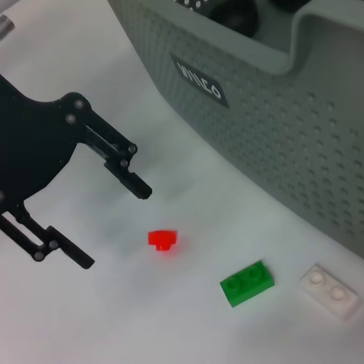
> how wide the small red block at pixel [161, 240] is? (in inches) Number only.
0.6
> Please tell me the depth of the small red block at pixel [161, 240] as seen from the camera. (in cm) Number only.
33.5
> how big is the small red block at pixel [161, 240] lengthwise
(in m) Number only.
0.022
